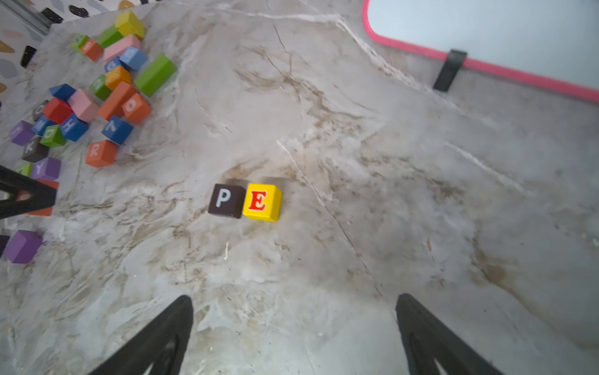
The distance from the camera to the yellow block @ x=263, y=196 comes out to 7.6 inches.
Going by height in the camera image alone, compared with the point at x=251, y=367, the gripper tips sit higher.
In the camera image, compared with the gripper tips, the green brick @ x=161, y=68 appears higher.
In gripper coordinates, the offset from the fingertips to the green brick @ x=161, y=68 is 7.8 inches to the left, 3.7 inches up and 11.0 inches forward.
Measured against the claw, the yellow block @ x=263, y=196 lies left.
